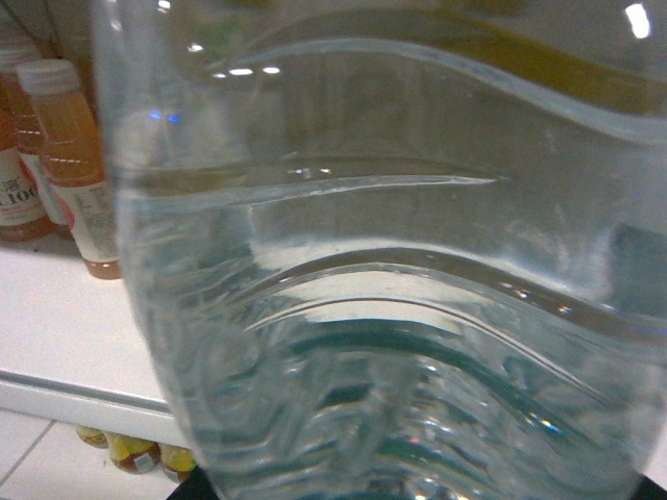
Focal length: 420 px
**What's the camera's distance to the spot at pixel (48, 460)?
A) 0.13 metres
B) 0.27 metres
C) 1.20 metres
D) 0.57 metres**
D

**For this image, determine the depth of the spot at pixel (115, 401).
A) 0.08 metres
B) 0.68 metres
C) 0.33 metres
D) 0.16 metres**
C

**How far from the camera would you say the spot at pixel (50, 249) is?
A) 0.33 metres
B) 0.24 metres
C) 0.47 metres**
C

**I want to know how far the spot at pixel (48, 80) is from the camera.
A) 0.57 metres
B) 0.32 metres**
B

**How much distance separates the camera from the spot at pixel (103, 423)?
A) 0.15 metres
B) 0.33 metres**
B

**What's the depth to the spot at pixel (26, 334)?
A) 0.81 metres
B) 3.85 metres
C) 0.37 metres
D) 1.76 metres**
C

